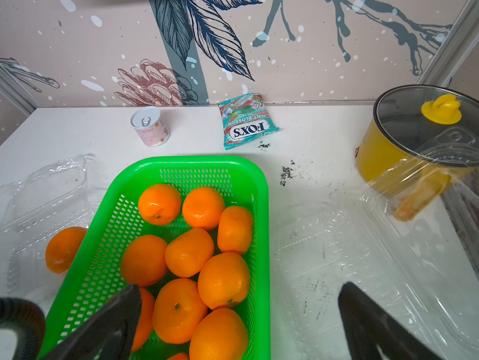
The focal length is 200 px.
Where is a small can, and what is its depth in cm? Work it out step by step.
Position in the image: (150, 126)
Edge pixels: (137, 133), (162, 121)
Size in the image = √((162 - 137)² + (133 - 121)²) = 28 px
Physical size ≈ 6.6 cm
Depth = focal length × physical size / size in the image = 200 × 6.6 / 28 = 47.1 cm
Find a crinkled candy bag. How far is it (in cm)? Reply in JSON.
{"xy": [246, 125], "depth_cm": 49.1}
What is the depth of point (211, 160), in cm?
35.4
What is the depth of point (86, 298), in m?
0.275
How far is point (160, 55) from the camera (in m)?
0.539
